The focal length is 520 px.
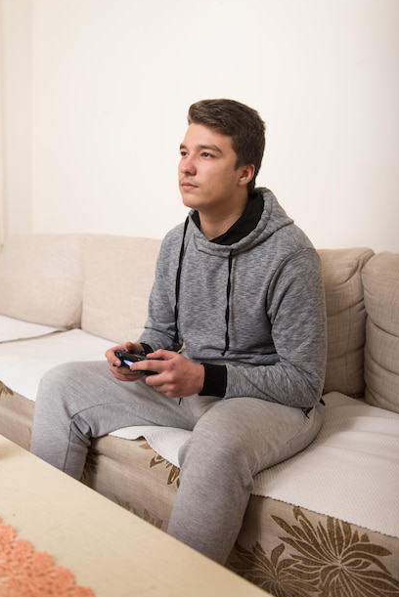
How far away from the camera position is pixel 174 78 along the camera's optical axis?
2.27 m

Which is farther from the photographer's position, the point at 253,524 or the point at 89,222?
the point at 89,222

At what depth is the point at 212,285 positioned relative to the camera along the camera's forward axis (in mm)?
1344

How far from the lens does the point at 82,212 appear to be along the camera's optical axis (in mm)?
2835

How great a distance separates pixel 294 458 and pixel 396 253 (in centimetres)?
79

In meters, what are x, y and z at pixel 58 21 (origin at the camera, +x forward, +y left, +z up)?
(2.82, 0.76, 1.50)

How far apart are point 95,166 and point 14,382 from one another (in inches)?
57.5

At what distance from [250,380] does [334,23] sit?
1271mm

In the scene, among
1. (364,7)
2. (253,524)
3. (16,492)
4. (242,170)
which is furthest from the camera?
(364,7)

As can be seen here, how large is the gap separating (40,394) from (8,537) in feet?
2.01

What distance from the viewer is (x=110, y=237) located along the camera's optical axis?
221cm

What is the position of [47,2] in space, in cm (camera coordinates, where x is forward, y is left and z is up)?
(288, 84, 163)

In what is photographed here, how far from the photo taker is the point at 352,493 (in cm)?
98

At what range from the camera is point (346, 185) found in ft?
5.77

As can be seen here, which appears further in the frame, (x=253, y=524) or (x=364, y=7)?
(x=364, y=7)

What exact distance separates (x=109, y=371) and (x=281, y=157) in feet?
3.43

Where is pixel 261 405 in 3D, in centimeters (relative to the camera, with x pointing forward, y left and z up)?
(114, -14, -23)

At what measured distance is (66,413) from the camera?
49.7 inches

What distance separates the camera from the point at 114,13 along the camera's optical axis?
2.49m

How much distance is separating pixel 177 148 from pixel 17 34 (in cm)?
140

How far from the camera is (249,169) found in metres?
1.35

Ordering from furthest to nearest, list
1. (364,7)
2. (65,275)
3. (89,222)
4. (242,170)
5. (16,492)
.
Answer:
1. (89,222)
2. (65,275)
3. (364,7)
4. (242,170)
5. (16,492)

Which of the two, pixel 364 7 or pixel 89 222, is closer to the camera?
pixel 364 7
